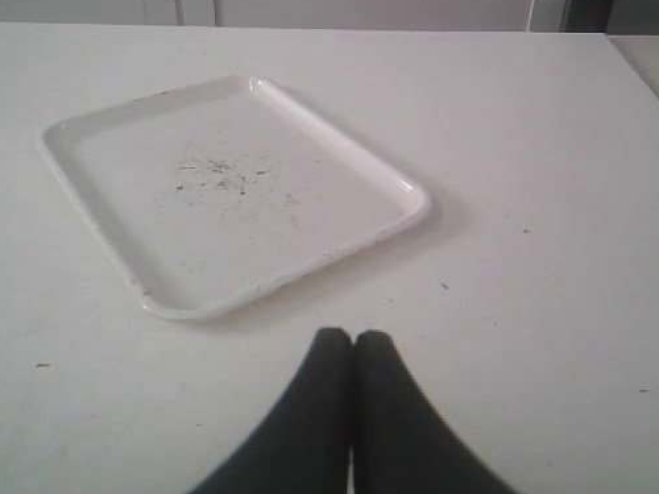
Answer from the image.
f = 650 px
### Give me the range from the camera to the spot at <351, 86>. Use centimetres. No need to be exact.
~58 cm

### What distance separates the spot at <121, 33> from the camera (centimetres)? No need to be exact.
~68 cm

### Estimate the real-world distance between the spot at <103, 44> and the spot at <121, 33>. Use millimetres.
~31 mm

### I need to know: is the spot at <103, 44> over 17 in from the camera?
yes

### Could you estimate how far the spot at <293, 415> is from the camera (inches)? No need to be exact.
~3 in

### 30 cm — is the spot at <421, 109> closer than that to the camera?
no

